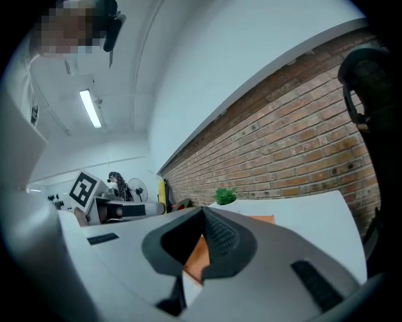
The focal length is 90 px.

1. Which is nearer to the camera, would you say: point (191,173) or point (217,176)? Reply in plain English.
Point (217,176) is closer to the camera.
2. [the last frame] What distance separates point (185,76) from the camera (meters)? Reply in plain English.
0.857 m from the camera.
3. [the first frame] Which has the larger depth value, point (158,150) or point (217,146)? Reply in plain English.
It would be point (158,150).
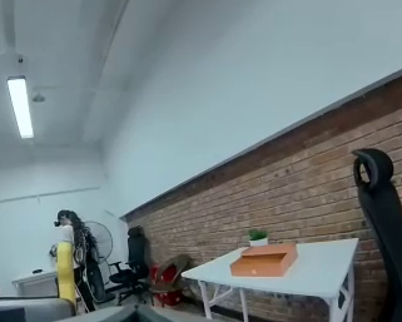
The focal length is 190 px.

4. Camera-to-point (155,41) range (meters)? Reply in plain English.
Its depth is about 2.158 m.
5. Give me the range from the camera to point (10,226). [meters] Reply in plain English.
Around 2.002 m.
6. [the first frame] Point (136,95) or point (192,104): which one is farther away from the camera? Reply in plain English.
Point (136,95) is farther.
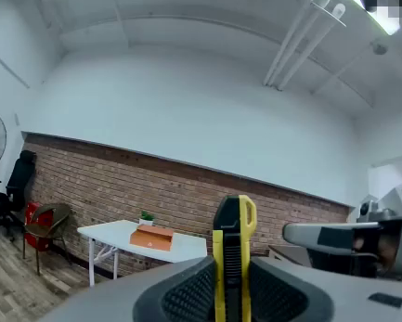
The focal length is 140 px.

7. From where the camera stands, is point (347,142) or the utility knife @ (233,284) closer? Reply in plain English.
Pretty sure it's the utility knife @ (233,284).
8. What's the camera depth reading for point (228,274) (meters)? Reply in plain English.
It's about 0.084 m away.
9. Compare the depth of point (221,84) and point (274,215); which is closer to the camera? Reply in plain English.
Point (274,215) is closer to the camera.
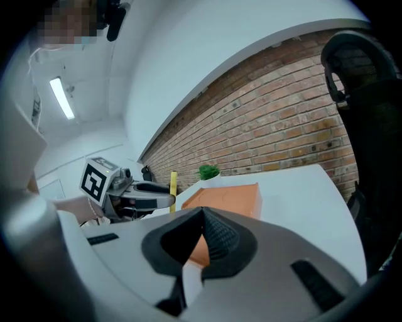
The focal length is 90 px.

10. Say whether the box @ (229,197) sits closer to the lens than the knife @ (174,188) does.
nope
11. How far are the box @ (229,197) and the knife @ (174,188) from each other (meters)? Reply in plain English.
Close to 0.185 m.
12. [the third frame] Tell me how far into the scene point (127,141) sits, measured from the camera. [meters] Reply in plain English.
1.484 m from the camera.
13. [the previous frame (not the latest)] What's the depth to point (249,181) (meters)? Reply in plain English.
Somewhere near 1.499 m.
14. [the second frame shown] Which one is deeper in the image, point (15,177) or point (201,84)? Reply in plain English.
Point (15,177) is deeper.
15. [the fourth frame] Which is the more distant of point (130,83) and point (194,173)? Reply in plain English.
Probably point (130,83).
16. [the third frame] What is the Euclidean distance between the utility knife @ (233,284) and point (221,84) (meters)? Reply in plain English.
Looks like 1.972 m.
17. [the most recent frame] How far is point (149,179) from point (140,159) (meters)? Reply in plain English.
Best guess: 0.901 m.
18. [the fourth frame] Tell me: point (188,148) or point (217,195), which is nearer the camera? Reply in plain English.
It looks like point (217,195) is nearer.
